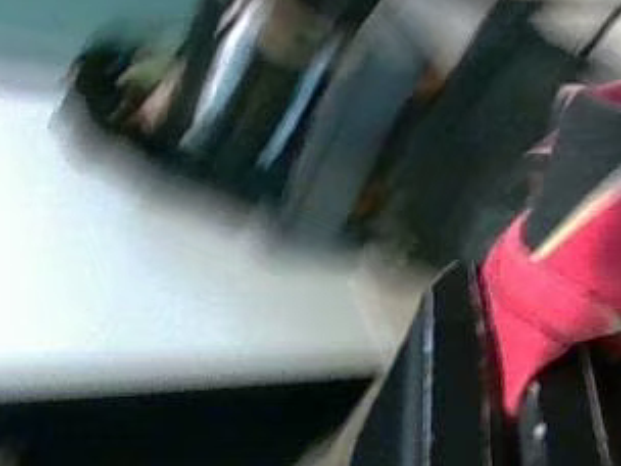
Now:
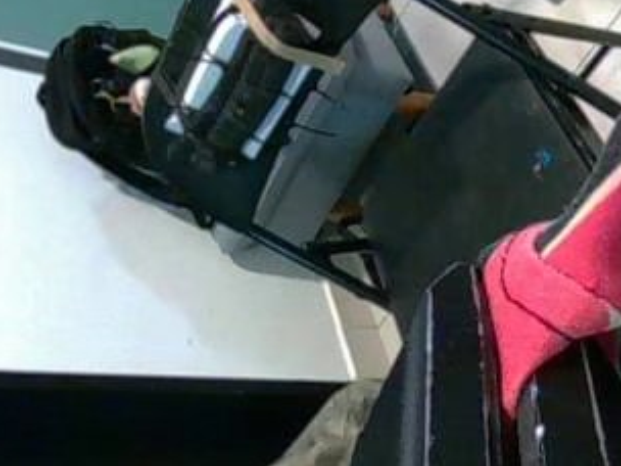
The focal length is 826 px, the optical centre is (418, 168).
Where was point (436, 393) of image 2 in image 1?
on the gripper
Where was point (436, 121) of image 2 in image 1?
[453, 101]
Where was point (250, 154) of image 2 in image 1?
[267, 161]
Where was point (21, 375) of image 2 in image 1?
[68, 392]
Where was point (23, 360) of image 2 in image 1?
[68, 378]
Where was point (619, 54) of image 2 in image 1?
out of view
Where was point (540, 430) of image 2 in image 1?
on the gripper
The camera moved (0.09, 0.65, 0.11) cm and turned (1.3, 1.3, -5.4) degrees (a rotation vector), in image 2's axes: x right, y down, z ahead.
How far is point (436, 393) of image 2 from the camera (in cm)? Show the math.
Match in image 1: it moves with the camera, so can't triangulate
Depth by eye ≈ 7.5 cm
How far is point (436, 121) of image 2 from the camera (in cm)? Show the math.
Match in image 1: (453, 101)
Lens distortion: small
Without the rotation = (453, 101) rotated by (-1.3, -1.3, 5.4) degrees = (439, 123)
Disparity in x = 439 - 436 = 3 px, too small to triangulate
Depth by eye ≈ 100.1 cm
